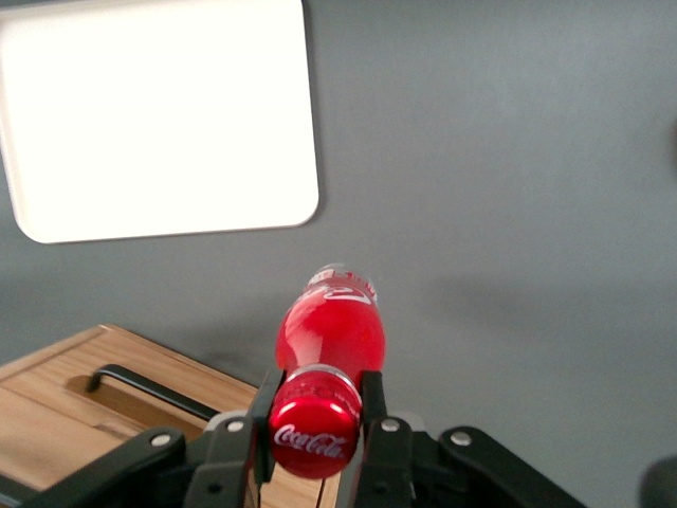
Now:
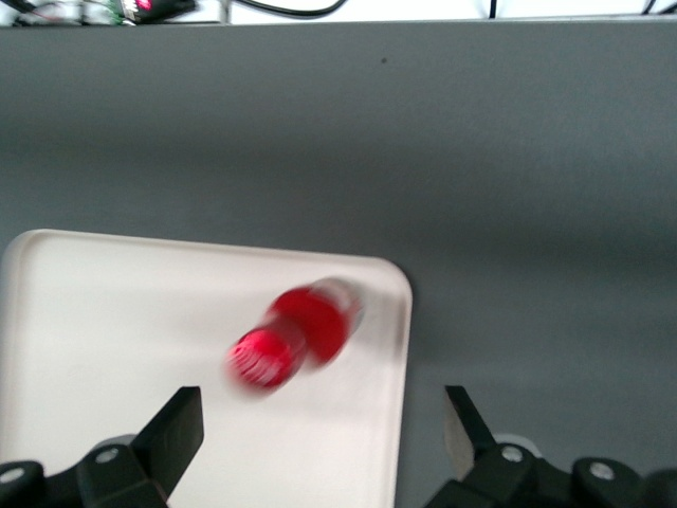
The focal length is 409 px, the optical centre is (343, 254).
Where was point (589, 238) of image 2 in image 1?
out of view
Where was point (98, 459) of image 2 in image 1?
on the gripper
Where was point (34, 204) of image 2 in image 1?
out of view
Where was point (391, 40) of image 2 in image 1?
out of view
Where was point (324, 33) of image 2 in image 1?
out of view
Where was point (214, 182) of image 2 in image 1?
out of view
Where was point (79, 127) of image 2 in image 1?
out of view
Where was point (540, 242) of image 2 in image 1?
out of view
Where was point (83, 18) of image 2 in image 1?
out of view
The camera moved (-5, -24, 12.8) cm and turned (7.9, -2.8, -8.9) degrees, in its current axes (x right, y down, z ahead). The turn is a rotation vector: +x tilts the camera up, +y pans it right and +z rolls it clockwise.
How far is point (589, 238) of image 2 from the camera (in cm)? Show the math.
Same point in image 1: out of view, so can't triangulate
Depth ≈ 32.8 cm
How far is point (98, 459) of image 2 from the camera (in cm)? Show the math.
Same point in image 1: it moves with the camera, so can't triangulate
Depth ≈ 9.4 cm
